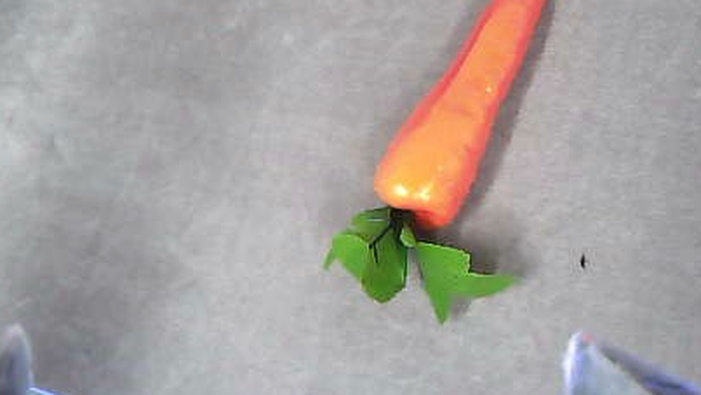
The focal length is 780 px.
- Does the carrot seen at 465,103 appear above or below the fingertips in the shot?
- The carrot seen at 465,103 appears above the fingertips in the shot.
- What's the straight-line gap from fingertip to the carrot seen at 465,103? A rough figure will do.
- The gap from the gripper tips to the carrot seen at 465,103 is around 10 in.
